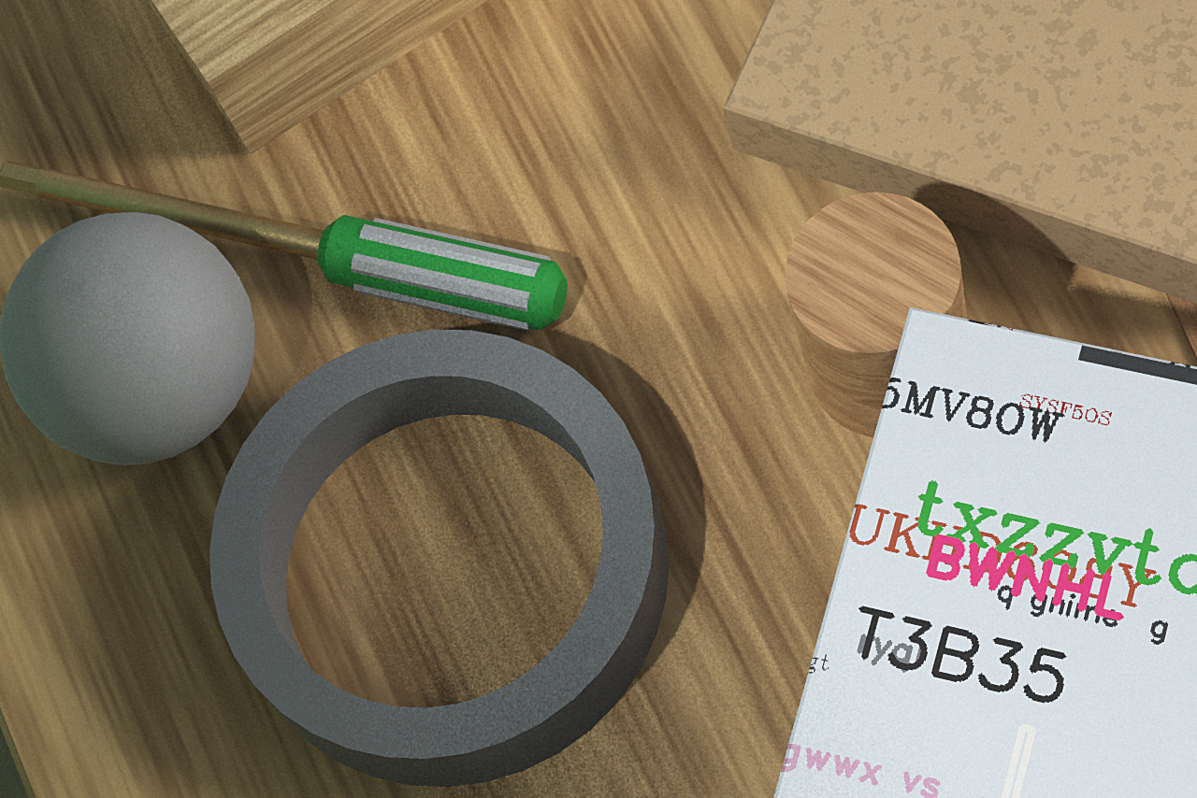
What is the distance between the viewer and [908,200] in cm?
66.4

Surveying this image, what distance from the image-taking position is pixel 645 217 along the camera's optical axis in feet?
2.388

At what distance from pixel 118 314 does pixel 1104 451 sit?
21.4 centimetres

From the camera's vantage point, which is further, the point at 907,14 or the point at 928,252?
the point at 907,14

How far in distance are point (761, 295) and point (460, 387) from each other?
73mm

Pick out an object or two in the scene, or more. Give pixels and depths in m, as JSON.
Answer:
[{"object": "ball", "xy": [127, 338], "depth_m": 0.677}]

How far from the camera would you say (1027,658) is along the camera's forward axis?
60.4cm

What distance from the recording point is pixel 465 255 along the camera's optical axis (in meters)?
0.712

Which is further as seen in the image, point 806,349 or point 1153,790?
point 806,349

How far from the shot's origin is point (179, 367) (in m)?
0.682

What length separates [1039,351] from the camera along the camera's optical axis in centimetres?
62.6

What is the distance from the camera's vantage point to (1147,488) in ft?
2.009

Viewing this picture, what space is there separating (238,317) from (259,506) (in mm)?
42

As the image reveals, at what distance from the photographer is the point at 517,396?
69.4cm

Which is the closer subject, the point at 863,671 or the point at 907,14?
the point at 863,671

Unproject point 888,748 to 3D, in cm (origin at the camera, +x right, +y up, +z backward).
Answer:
(5.6, -6.7, -60.1)

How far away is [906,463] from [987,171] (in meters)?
0.097

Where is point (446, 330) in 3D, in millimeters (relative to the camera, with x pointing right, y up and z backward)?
(-34, 15, -699)
